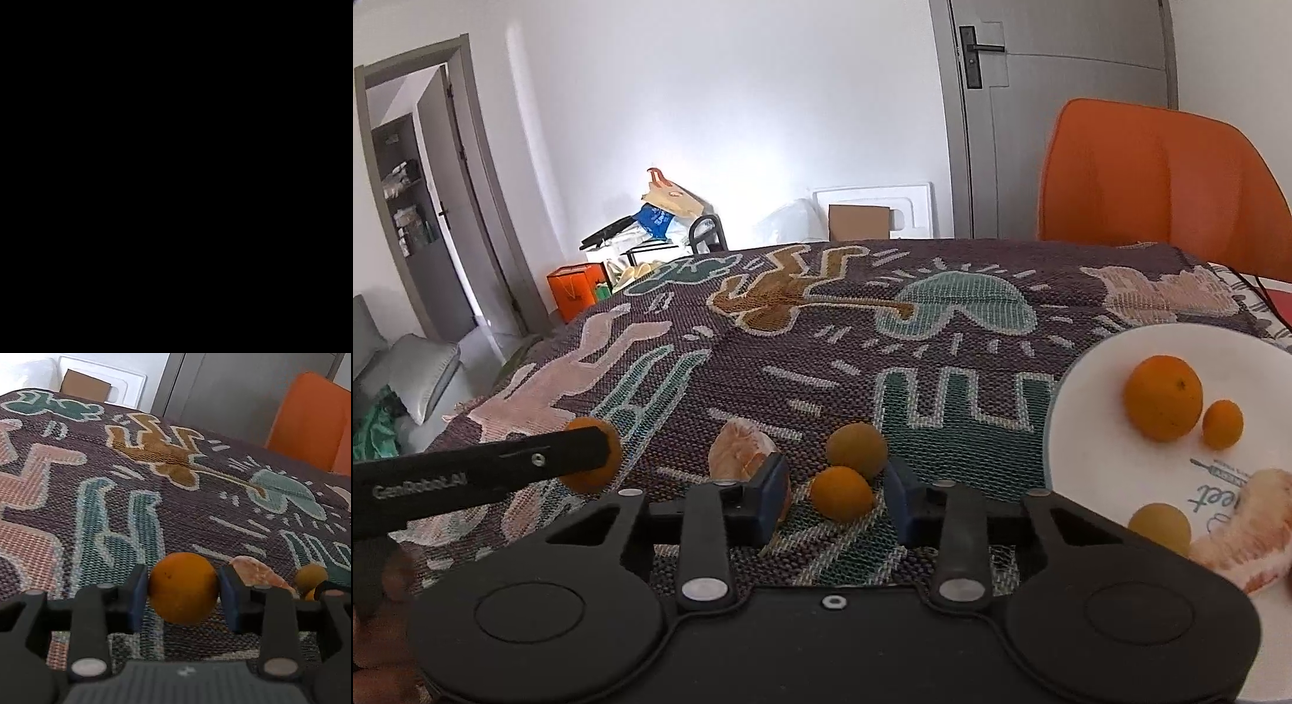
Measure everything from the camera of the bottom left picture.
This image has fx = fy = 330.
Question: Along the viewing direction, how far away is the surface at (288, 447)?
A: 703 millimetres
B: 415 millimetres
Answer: A: 703 millimetres

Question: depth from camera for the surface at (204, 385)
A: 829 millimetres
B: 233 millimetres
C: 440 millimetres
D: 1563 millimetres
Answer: D: 1563 millimetres

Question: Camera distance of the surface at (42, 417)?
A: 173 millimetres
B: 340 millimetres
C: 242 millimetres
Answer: B: 340 millimetres

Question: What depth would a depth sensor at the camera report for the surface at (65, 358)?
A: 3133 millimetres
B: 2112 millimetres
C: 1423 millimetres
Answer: C: 1423 millimetres

